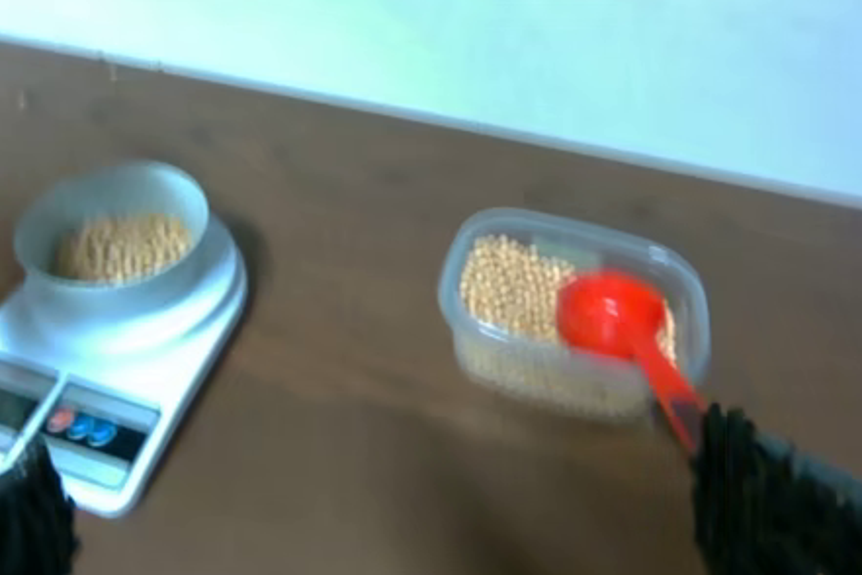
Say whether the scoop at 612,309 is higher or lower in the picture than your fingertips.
higher
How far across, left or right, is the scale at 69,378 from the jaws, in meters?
0.182 meters to the left
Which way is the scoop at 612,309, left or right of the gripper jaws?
right
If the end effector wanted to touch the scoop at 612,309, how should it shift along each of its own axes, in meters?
0.152 meters to the right, then 0.115 meters down, then 0.270 meters forward
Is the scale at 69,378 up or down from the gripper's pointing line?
down
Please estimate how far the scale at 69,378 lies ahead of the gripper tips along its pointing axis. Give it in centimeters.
25.2 centimeters
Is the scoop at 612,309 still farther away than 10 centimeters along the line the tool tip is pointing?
yes
